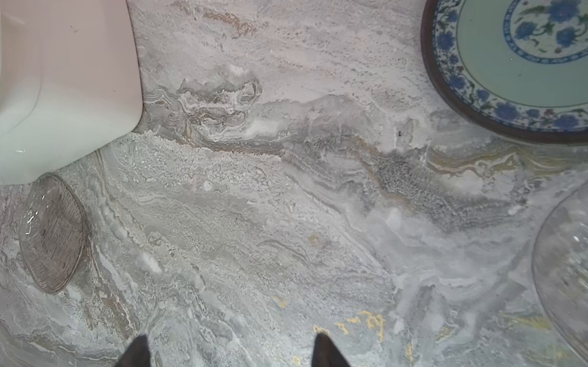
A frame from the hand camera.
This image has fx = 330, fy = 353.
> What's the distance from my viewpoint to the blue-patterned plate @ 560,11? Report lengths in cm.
Roughly 24.4 cm.
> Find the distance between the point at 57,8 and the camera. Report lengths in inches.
Roughly 10.6 in.
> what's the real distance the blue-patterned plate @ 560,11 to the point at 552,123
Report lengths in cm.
Roughly 6.9 cm.
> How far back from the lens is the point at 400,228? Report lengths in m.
Roughly 0.275 m.
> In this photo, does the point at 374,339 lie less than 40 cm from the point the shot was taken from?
Yes.
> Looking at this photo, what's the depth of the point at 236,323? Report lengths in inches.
Roughly 12.7 in.
